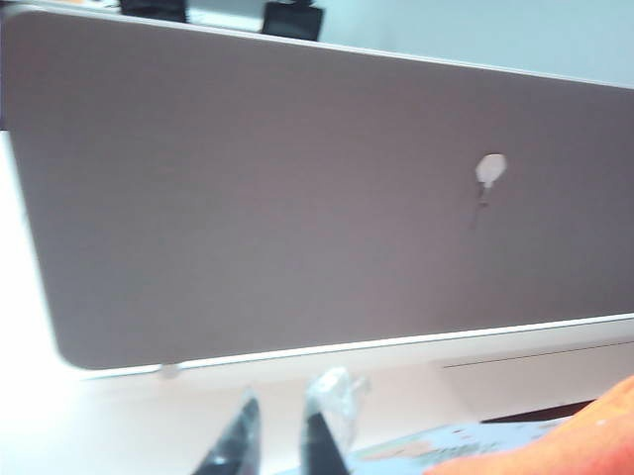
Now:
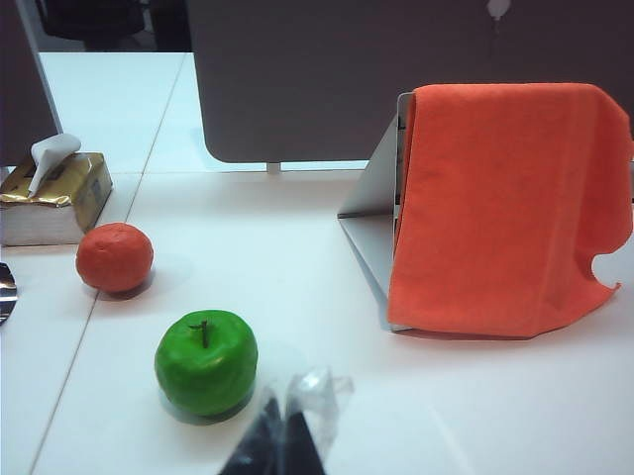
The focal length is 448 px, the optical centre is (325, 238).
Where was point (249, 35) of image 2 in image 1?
[125, 206]
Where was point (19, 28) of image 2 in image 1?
out of view
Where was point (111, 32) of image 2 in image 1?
out of view
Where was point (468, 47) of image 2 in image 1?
[446, 216]
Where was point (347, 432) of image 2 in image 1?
out of view
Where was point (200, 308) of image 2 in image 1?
out of view
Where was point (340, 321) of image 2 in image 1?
out of view
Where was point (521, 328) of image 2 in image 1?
out of view
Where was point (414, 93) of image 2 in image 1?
out of view
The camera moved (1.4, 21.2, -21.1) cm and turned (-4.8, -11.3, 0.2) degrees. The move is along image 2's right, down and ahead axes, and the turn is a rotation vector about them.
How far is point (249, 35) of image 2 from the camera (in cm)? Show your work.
In image 1: (125, 206)
Lens distortion: small
With the camera's turn undone = (125, 206) rotated by (4.8, 11.3, -0.2) degrees = (222, 172)
Disparity in y = 172 - 35 = 137 px
Pixels from centre = 172 - 238 = -66 px
Depth = (focal length * move down - pixels from centre * move ahead) / disparity = (448 * 21.2 - (-66) * (-21.1)) / 137 = (9497.6 - 1392.6) / 137 = 8105 / 137 = 59.2 cm
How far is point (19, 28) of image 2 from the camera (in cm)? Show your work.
In image 1: out of view, so can't triangulate
Depth ~ 54.7 cm
